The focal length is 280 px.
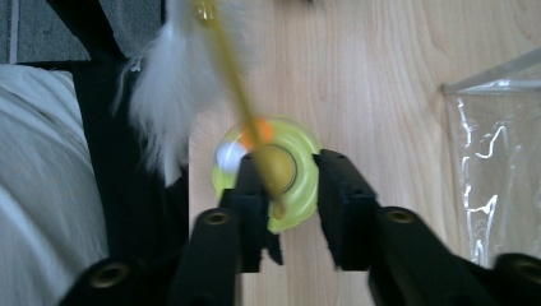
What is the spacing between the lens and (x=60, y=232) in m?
0.232

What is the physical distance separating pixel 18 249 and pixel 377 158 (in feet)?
1.019

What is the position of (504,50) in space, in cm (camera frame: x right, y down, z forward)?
(24.5, -10.7, 28.8)

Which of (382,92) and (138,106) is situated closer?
(382,92)

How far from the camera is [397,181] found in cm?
26.1

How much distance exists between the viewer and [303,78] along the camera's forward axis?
0.269 meters

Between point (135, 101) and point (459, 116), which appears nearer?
point (459, 116)

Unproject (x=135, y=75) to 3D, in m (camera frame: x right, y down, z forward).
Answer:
(-0.152, -0.087, 0.314)

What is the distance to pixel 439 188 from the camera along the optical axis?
26.3cm

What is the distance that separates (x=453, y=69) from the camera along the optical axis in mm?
281

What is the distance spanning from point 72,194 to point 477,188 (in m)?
0.377

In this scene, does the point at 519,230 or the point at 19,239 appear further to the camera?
the point at 519,230

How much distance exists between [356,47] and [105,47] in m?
0.333

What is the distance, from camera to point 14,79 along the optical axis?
0.900 ft

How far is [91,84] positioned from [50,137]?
0.235 ft

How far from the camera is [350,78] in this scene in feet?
0.892

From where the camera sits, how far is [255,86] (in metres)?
0.265
